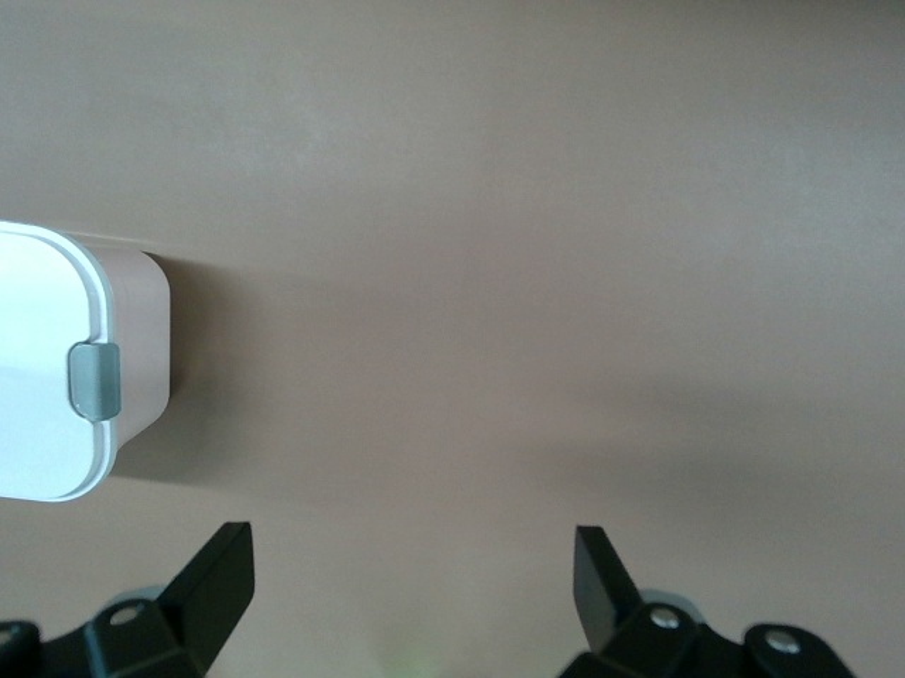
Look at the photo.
[request] What's the approach-axis offset to the lid near (58, 349) from the fingertips, in centimetres? A rough figure will do.
[reply] 28
[request] Report the horizontal and vertical correction that brings the gripper in line with the lid near (58, 349). (in centimetres) A rough figure will do. Use signs: + is right and down.
[reply] (-31, -2)
